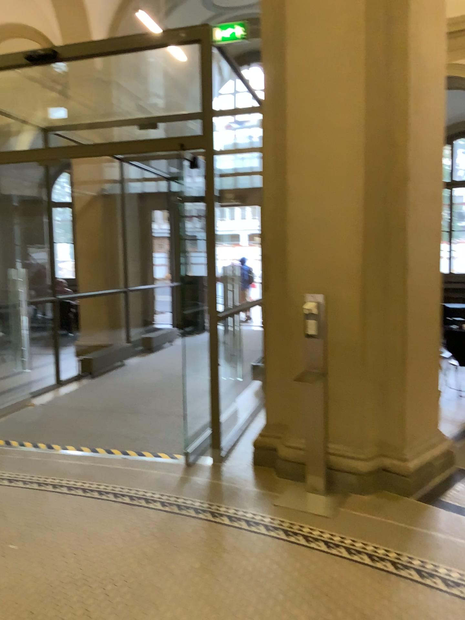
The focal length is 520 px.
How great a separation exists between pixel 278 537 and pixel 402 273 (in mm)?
1809

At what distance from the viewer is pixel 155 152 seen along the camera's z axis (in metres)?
4.04

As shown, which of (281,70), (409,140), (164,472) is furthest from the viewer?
(164,472)

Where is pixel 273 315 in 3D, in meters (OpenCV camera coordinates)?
(0.30, 0.05, 3.90)

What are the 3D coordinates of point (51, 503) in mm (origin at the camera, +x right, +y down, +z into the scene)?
(-1198, 1283, 3389)

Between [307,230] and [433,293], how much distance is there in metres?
1.00

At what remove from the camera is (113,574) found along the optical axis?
8.54 feet

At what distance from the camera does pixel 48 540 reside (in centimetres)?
294

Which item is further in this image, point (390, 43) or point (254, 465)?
point (254, 465)

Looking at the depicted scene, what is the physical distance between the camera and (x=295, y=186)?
3.61 metres

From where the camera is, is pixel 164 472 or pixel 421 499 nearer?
pixel 421 499

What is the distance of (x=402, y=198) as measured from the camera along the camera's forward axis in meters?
3.37

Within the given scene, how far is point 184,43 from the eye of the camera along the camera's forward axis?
12.7ft

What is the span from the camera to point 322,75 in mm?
3436

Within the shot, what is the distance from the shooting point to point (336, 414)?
360cm

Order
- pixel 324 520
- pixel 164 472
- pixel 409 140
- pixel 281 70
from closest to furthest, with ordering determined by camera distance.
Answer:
1. pixel 324 520
2. pixel 409 140
3. pixel 281 70
4. pixel 164 472

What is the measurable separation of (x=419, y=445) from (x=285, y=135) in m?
2.35

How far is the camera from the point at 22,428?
483 centimetres

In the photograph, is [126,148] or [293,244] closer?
[293,244]

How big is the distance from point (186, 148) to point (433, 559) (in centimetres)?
320

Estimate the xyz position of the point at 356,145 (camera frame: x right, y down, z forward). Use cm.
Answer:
(80, -107, 338)

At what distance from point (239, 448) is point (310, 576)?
1.73 meters

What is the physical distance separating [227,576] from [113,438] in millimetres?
2241
